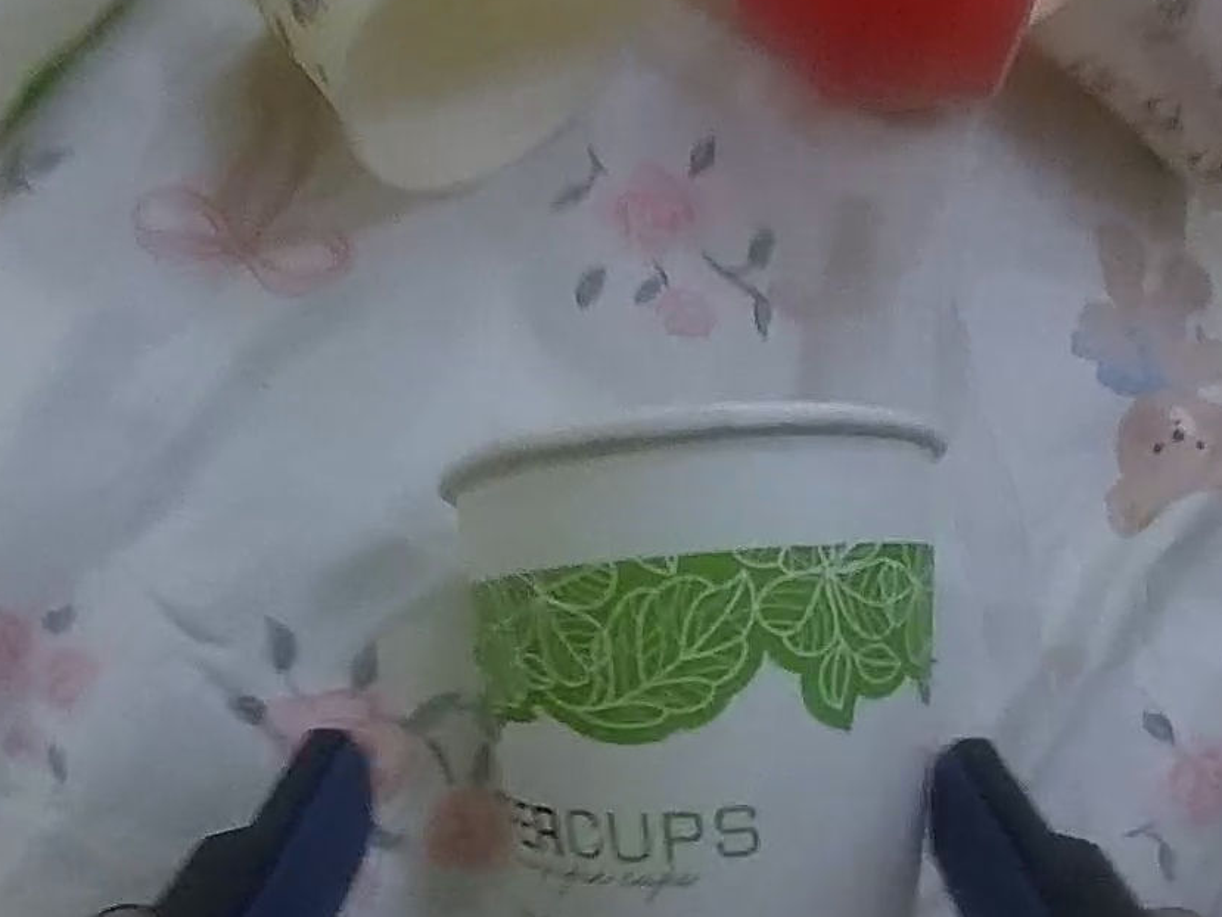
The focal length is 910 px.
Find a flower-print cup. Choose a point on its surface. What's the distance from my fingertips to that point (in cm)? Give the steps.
Where the fingertips would meet: pixel (645, 748), depth: about 13.1 cm
Flower-print cup: pixel (702, 593), depth: about 9.5 cm
Ahead = object depth - fingertip depth = 9.5 - 13.1 = -3.6 cm
Right of the fingertips: about 0.6 cm
Down from the fingertips: about -2.6 cm
Total distance = sqrt(ahead^2 + right^2 + down^2) = sqrt((-3.6)^2 + 0.6^2 + (-2.6)^2) = 4.5 cm
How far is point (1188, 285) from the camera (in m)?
0.190
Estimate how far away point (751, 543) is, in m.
0.094
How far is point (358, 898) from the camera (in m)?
0.133
